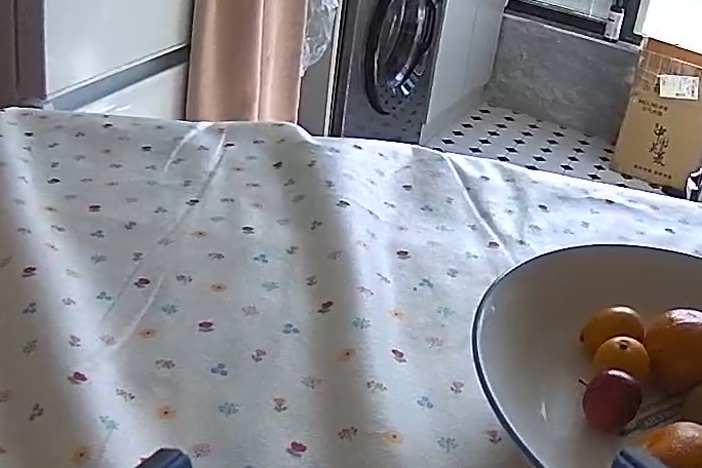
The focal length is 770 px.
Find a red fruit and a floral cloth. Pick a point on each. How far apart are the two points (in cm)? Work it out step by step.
Red fruit: pixel (615, 392), depth ~ 29.9 cm
Floral cloth: pixel (55, 300), depth ~ 30.8 cm
Offset across the image ~ 24.0 cm
Depth offset = 30.8 - 29.9 = 0.9 cm
Distance = sqrt(offset across the image**2 + depth offset**2) = sqrt(24.0**2 + 0.9**2) = 24.0 cm
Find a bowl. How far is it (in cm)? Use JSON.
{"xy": [529, 355], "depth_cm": 31.8}
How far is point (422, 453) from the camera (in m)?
0.28
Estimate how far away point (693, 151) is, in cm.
236.1
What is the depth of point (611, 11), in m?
2.68
